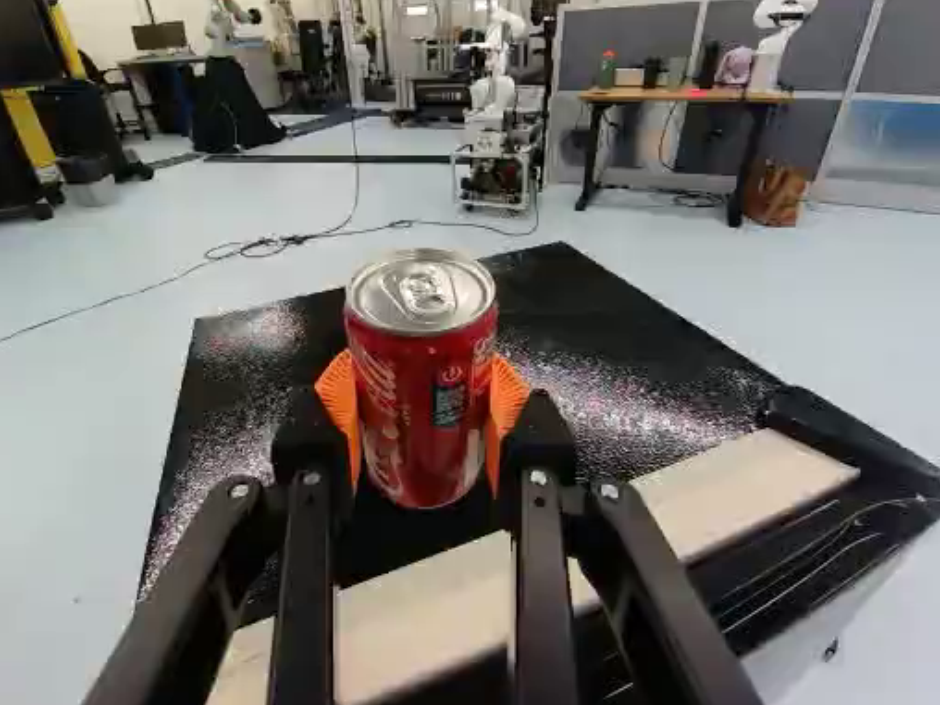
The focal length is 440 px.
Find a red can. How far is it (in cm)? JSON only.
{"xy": [420, 383], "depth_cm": 16.3}
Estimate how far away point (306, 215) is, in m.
3.122
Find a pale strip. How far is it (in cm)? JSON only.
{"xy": [439, 622], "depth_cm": 22.8}
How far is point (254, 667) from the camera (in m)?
0.217
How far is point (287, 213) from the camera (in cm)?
317.3
